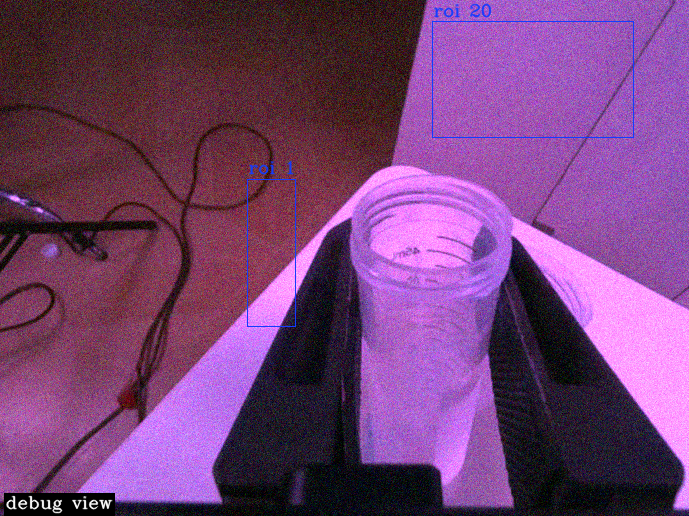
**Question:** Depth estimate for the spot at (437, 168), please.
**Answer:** 114 centimetres

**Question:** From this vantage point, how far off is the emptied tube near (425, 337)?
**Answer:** 10 centimetres

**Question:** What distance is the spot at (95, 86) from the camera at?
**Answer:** 150 centimetres

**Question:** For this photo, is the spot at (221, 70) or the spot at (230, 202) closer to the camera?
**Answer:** the spot at (230, 202)

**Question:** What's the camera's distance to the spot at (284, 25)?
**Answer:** 179 centimetres

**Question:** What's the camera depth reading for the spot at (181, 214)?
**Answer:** 124 centimetres

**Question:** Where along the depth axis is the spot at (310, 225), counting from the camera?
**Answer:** 125 centimetres

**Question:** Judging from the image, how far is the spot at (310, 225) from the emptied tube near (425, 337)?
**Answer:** 116 centimetres

